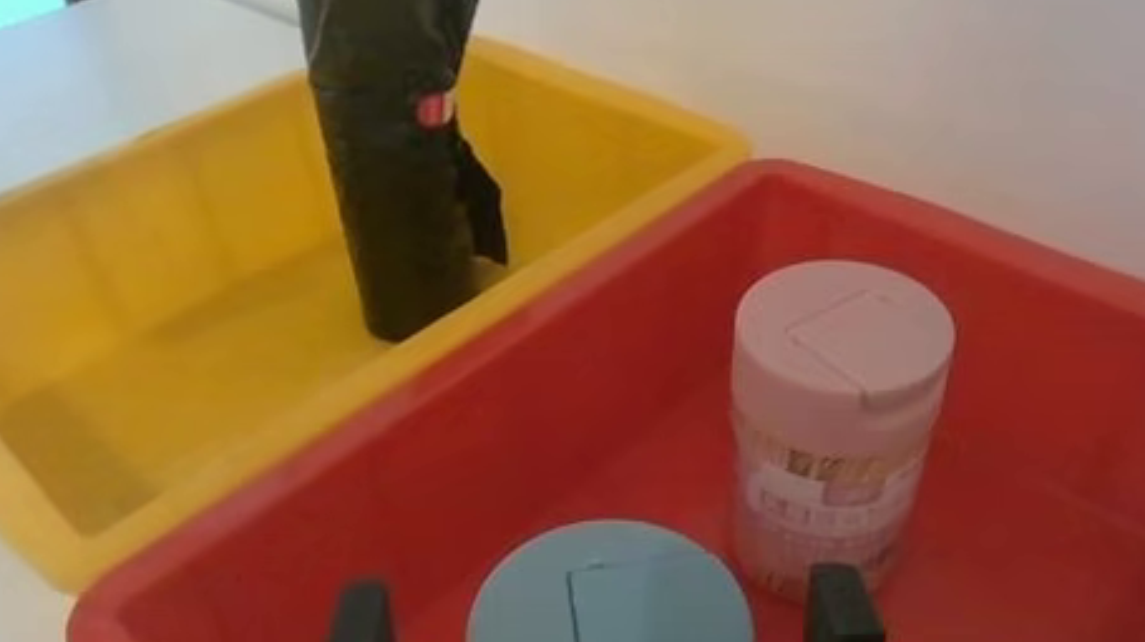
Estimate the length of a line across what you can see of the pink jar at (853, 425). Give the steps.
Physical size ≈ 4.5 cm
Edge pixels: (733, 425), (934, 425)
Size in the image = 934 − 733 = 201 px
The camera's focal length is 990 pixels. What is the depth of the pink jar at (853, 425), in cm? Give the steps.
Depth = focal length × physical size / size in the image = 990 × 4.5 / 201 = 22.2 cm
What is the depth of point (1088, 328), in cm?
25.1
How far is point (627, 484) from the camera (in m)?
0.297
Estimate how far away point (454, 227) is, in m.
0.329
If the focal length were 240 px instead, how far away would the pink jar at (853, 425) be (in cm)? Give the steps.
Depth = focal length × physical size / size in the image = 240 × 4.5 / 201 = 5.4 cm
